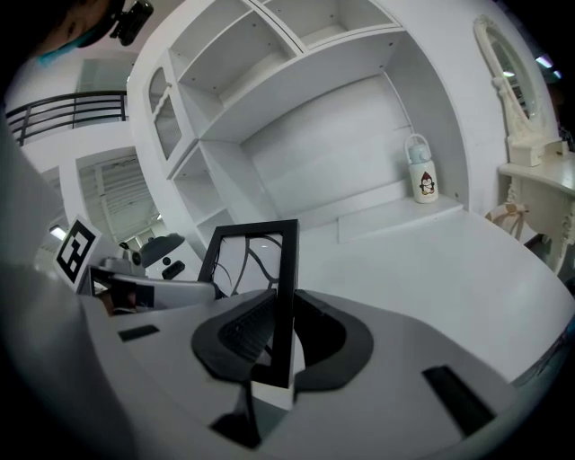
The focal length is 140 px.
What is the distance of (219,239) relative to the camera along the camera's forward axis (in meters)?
0.151

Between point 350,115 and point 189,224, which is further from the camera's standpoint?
point 189,224

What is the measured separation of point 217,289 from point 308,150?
1.860 feet

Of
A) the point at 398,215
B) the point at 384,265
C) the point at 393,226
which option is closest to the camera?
the point at 384,265

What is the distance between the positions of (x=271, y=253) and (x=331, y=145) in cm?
52.4

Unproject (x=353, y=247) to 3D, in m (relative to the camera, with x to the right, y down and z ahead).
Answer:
(0.182, 0.058, 0.348)

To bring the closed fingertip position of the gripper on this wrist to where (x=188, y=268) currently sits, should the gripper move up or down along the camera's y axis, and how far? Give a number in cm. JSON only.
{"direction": "down", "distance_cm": 23.6}

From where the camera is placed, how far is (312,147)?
19.86 inches

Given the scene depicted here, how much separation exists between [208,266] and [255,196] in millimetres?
476

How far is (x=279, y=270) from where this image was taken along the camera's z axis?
0.408ft

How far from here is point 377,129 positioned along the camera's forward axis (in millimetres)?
391

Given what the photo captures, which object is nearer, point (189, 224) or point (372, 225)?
point (372, 225)

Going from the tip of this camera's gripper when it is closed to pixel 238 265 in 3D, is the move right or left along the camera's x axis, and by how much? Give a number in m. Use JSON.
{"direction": "left", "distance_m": 0.044}

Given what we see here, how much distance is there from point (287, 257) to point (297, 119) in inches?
22.96

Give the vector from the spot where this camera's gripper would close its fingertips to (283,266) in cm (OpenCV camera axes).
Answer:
(0.3, -1.5, 1.9)

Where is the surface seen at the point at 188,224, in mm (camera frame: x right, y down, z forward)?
(-854, -20, 1017)

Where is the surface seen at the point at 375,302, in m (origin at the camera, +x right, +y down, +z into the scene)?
(0.148, 0.127, 0.186)

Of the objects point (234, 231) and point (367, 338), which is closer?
point (367, 338)

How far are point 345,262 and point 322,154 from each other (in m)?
0.425

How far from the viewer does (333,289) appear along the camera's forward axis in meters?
0.255

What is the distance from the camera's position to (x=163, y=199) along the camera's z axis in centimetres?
104.2

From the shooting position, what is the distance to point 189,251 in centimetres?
86.3

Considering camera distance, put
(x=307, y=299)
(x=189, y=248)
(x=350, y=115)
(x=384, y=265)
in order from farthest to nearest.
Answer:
(x=189, y=248) → (x=350, y=115) → (x=384, y=265) → (x=307, y=299)

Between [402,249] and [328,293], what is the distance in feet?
0.643

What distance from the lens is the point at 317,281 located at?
0.976 feet

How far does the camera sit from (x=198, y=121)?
368 millimetres

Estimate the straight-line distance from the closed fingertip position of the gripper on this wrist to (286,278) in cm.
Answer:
1.5
